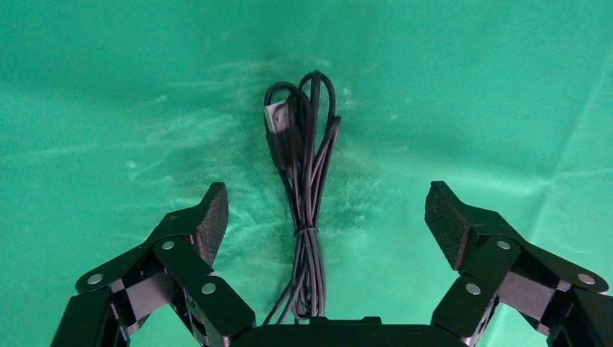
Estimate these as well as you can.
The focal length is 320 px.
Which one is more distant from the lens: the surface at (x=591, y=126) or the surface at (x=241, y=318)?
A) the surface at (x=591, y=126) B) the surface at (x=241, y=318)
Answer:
A) the surface at (x=591, y=126)
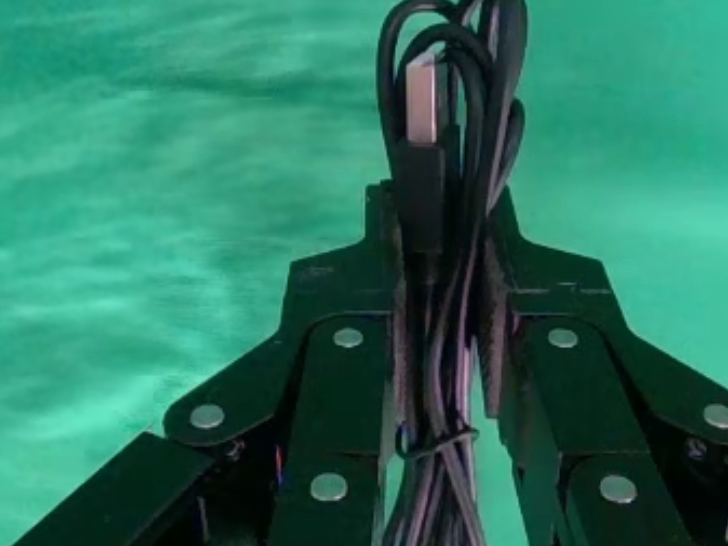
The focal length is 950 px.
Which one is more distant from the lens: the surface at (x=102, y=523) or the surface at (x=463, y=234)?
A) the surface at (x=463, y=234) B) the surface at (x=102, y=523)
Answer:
A) the surface at (x=463, y=234)
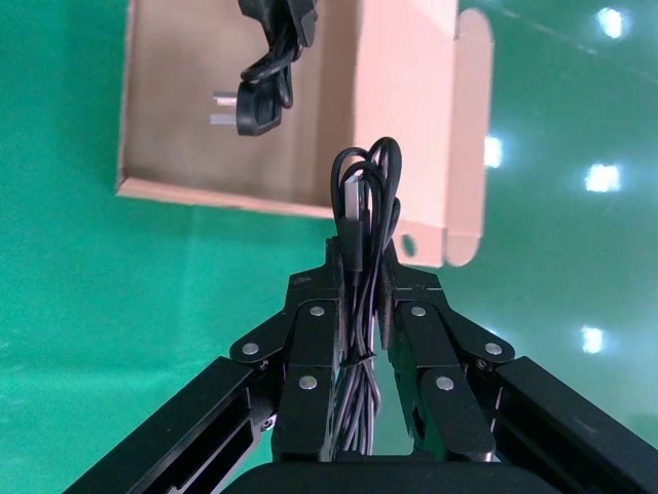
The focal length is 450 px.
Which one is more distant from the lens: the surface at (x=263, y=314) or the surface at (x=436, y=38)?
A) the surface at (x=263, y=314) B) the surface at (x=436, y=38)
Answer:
B) the surface at (x=436, y=38)
